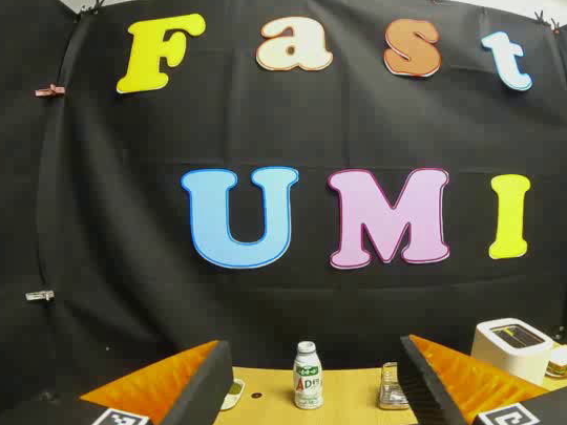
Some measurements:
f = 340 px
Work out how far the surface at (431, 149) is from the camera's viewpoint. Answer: The surface at (431, 149) sits about 35.4 inches away.
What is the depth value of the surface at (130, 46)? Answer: About 37.0 inches.
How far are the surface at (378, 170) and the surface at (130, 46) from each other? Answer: Looks like 37.4 inches.
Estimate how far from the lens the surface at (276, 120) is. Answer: It's roughly 36.5 inches from the lens.
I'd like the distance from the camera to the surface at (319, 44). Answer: 36.0 inches, roughly.
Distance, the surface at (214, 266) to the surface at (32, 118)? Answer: Estimated: 32.7 inches.
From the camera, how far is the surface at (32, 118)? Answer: 33.3 inches from the camera.
